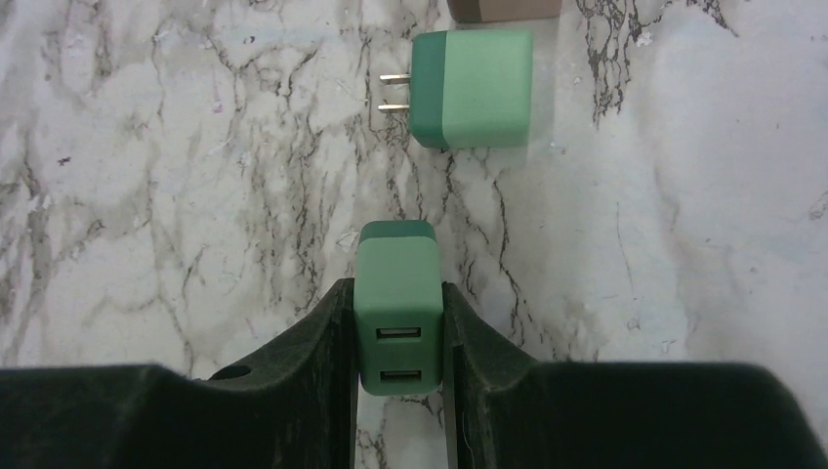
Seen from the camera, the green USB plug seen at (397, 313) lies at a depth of 119 millimetres.
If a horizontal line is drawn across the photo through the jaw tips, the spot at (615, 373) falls below it.
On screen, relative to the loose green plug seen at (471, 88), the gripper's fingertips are lower.
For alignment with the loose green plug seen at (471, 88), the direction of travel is right.
